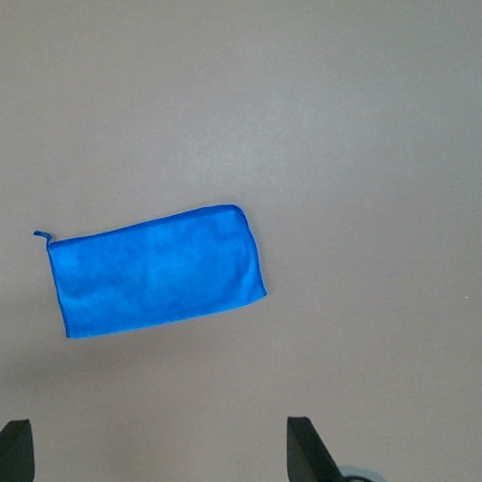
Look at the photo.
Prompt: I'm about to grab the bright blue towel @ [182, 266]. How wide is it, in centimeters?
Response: 14.9 centimeters

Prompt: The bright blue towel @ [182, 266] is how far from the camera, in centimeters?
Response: 62.8 centimeters

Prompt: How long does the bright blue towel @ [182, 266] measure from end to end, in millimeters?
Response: 297 millimeters

